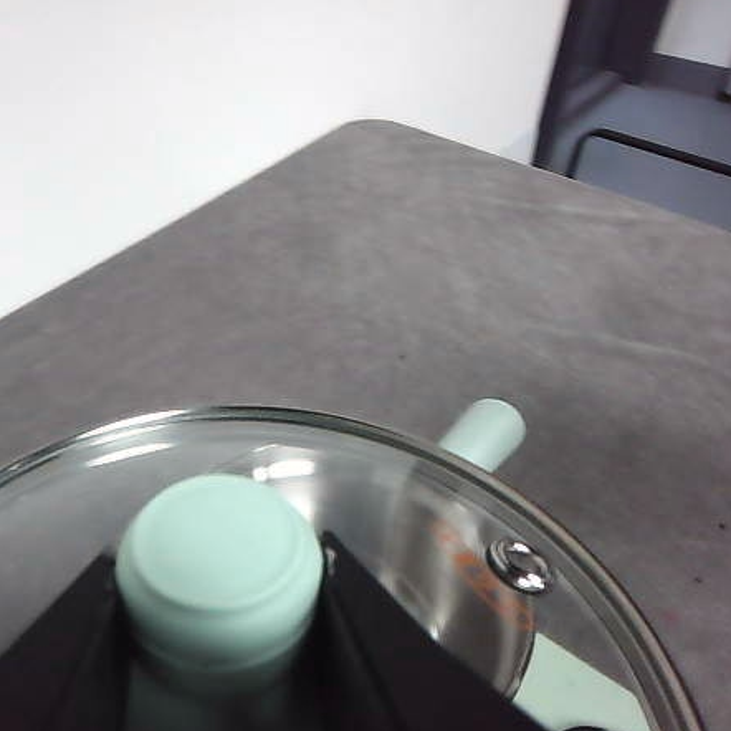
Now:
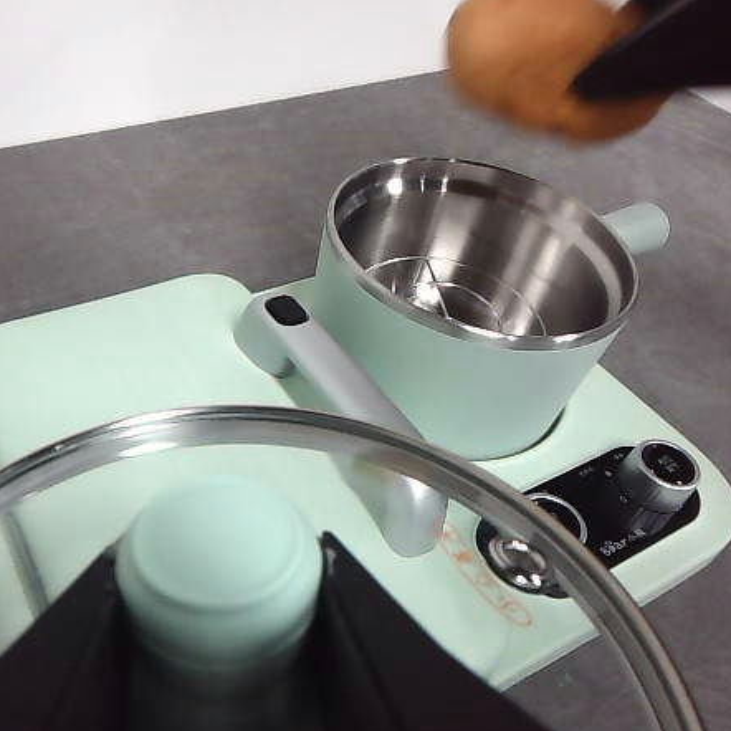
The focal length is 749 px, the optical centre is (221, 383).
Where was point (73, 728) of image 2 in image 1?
on the gripper
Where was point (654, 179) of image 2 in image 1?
[467, 268]
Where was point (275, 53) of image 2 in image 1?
[36, 244]
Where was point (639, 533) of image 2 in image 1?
out of view
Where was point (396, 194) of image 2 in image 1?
hidden
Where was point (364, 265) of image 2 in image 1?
hidden
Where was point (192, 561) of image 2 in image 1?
moved
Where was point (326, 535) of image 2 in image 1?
on the gripper
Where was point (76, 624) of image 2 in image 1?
on the gripper
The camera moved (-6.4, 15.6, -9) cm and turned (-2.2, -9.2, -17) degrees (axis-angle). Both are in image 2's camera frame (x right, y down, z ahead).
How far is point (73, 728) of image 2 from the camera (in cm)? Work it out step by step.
Same point in image 1: it moves with the camera, so can't triangulate
Estimated depth ≈ 8.2 cm
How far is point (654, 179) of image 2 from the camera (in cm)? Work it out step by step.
Same point in image 1: (467, 268)
Lens distortion: small
Corrected for the turn = (467, 268) rotated by (2.2, 9.2, 17) degrees = (639, 331)
Parallax in y = 331 − 179 = 152 px
Pixels from centre = 331 − 383 = -52 px
Depth = (focal length × move down − pixels from centre × move ahead) ÷ parallax = (749 × 15.6 − (-52) × (-9)) ÷ 152 = (11684.4 − 468) ÷ 152 = 11216.4 ÷ 152 = 73.8 cm
